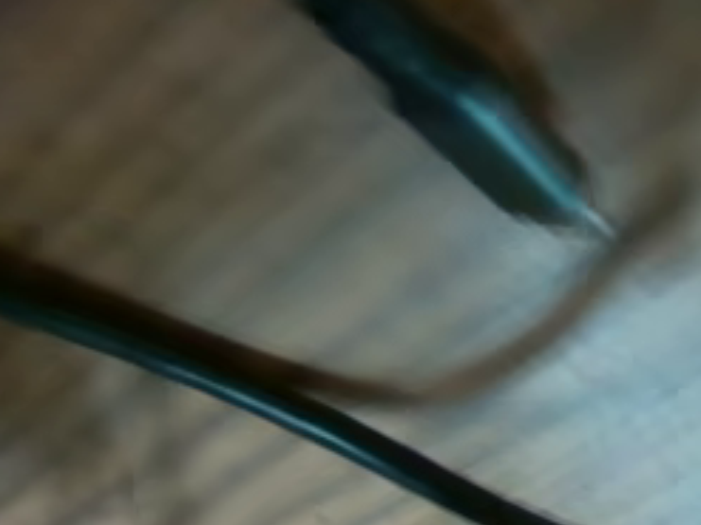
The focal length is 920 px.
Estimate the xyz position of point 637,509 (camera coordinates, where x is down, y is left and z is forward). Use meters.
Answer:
(0.038, -0.044, 0.134)

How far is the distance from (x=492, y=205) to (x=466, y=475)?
0.142 ft

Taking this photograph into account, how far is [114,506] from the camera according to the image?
0.127 meters

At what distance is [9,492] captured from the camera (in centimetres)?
12.4

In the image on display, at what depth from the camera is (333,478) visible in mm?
126

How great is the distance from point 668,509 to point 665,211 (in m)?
0.055

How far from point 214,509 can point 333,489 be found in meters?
0.016

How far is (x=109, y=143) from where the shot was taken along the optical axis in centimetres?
9.8

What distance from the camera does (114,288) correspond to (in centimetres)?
10.7

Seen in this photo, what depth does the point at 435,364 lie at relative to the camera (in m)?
0.116

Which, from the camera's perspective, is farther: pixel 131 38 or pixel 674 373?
pixel 674 373

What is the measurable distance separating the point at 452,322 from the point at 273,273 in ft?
0.073

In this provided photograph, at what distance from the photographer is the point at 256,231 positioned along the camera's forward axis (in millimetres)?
104

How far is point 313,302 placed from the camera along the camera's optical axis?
11.0 centimetres

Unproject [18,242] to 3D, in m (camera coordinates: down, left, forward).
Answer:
(-0.002, 0.034, 0.104)

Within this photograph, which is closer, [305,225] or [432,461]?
[305,225]

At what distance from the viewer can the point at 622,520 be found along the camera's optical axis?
0.135 metres

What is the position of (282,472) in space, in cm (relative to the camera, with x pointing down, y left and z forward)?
(2.8, 0.9, 12.5)

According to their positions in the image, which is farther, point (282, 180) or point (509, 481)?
point (509, 481)

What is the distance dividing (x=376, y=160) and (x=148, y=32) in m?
0.025
